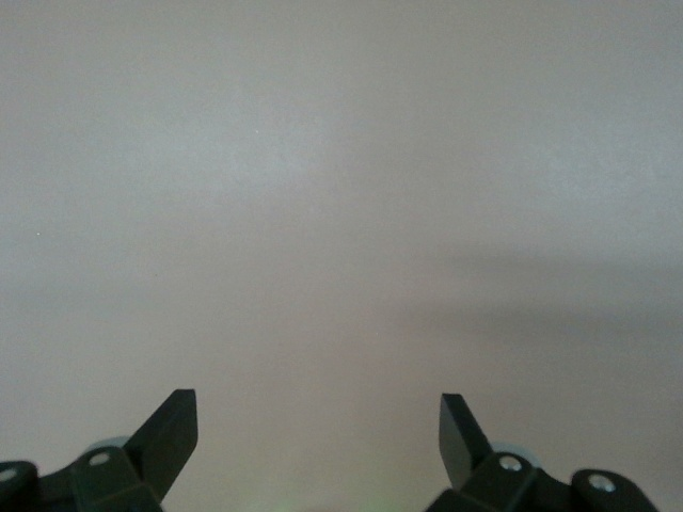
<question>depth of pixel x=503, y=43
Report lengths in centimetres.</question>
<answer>56.3 cm</answer>
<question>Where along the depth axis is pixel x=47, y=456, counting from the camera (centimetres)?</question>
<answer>69.4 cm</answer>
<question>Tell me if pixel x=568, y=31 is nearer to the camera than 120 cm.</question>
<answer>yes</answer>
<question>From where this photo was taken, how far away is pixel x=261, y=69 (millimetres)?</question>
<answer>587 mm</answer>
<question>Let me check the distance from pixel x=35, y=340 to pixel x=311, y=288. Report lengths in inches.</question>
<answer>18.2 in</answer>
